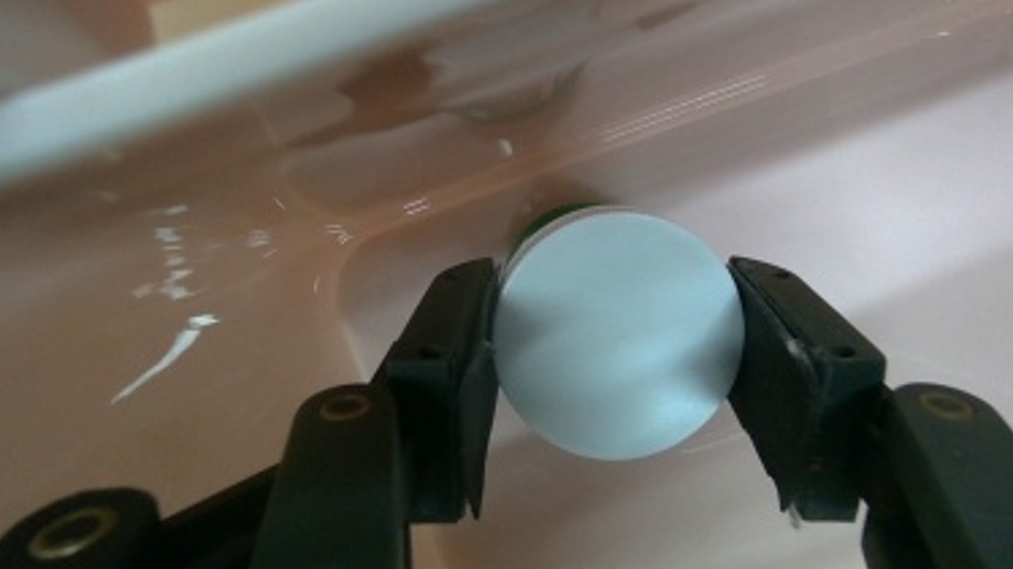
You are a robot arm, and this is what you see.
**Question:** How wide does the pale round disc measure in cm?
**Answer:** Roughly 3.8 cm.

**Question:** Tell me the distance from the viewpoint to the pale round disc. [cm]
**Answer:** 8.8 cm.

